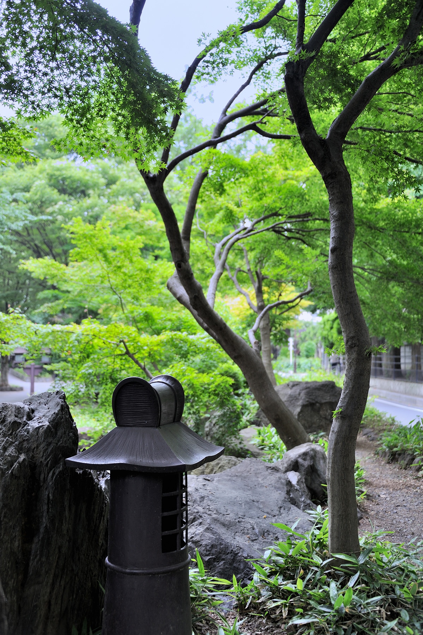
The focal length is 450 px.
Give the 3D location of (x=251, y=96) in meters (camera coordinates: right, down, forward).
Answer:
(0.59, -3.21, 6.58)

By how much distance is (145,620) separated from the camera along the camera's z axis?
99.4 inches

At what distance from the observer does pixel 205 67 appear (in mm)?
5211

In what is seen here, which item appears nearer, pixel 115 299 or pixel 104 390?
pixel 104 390

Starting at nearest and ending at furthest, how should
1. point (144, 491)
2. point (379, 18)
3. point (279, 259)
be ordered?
point (144, 491), point (379, 18), point (279, 259)

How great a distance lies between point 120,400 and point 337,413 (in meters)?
1.79

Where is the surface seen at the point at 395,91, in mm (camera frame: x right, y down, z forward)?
(2072, -2542, 5102)

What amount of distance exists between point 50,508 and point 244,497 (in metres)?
2.86

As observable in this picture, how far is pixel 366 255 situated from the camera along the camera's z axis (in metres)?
8.94

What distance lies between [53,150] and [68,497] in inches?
811

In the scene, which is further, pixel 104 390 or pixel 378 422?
pixel 378 422

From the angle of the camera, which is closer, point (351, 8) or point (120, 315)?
point (351, 8)

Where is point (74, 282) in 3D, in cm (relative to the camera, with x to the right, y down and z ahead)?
(-308, -78, 1023)

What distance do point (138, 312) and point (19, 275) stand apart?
12700 mm

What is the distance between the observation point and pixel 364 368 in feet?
11.7

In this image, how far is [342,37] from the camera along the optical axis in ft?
15.0

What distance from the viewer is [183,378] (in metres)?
7.80

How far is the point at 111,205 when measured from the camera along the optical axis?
18.4 m

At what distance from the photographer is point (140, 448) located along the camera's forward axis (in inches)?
103

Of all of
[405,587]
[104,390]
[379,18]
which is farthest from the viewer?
[104,390]

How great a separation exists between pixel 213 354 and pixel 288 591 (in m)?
6.69

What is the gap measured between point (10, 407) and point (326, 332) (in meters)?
23.3

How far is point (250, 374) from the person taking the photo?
6.98m
